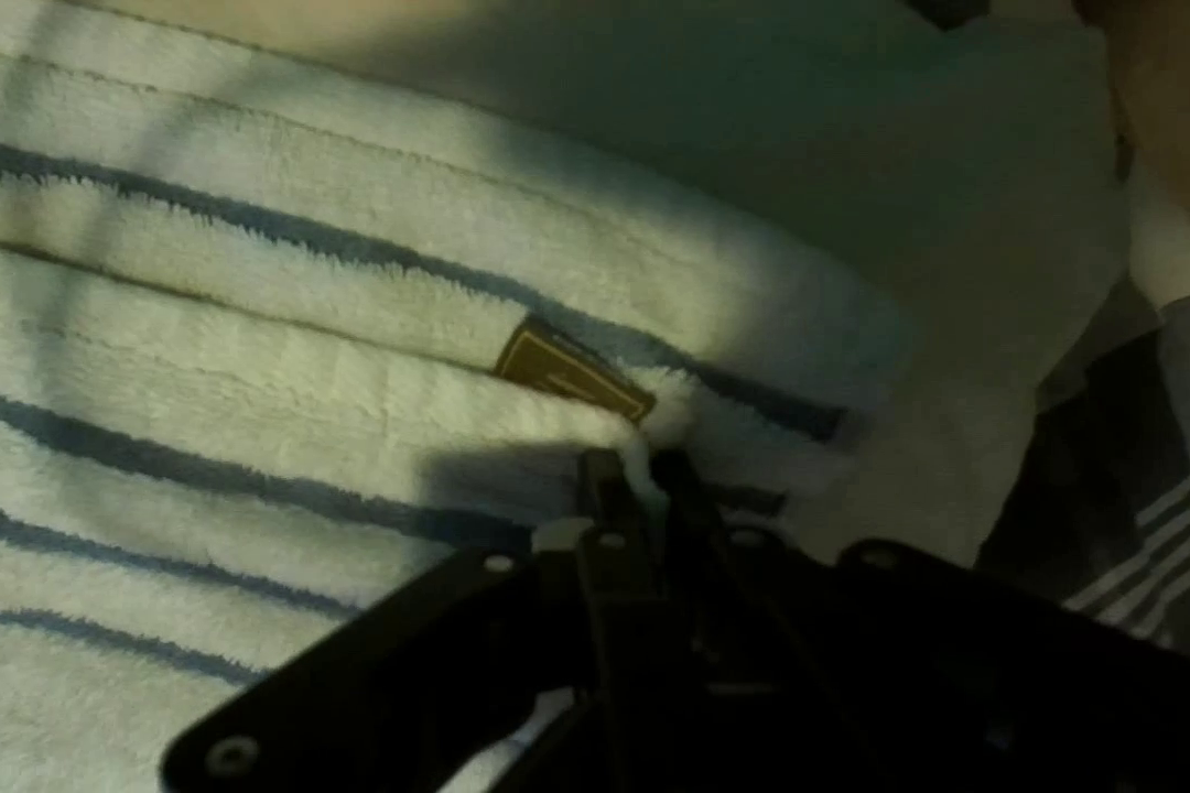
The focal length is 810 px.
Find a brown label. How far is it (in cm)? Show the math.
Pixel: (573, 369)
Opposite edges: (507, 342), (656, 402)
Size in pixels = sqrt((656 - 507)**2 + (402 - 342)**2) = 161 px
Real size ~ 3.2 cm
Distance from the camera = focal length * real size / size in pixels = 810 * 3.2 / 161 = 16.1 cm
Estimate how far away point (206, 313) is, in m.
0.16
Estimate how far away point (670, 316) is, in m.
0.16
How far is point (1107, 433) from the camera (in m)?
0.28
